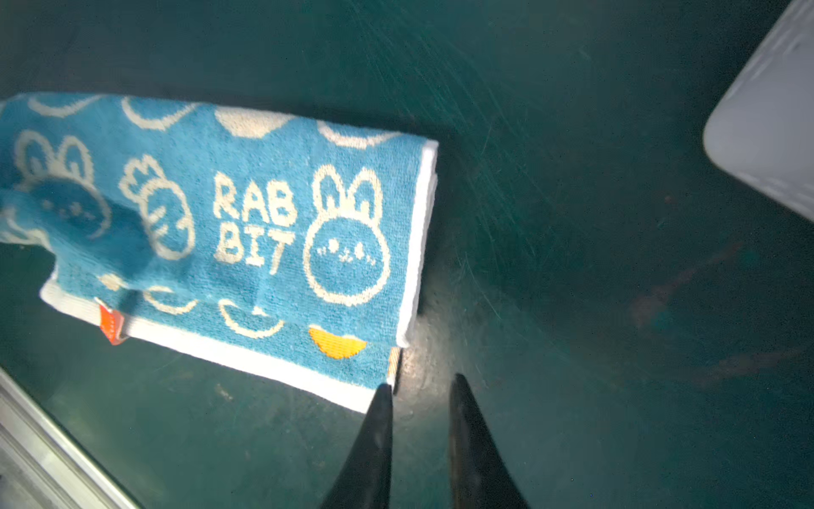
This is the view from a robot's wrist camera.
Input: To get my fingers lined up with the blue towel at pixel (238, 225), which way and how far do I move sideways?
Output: left: 0.089 metres
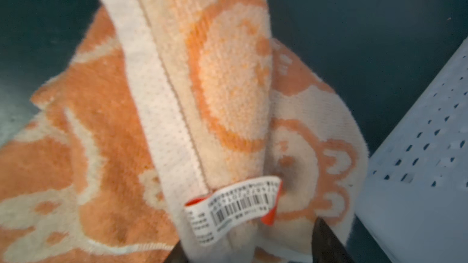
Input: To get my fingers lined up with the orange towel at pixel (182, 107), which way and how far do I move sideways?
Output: left: 0.020 metres
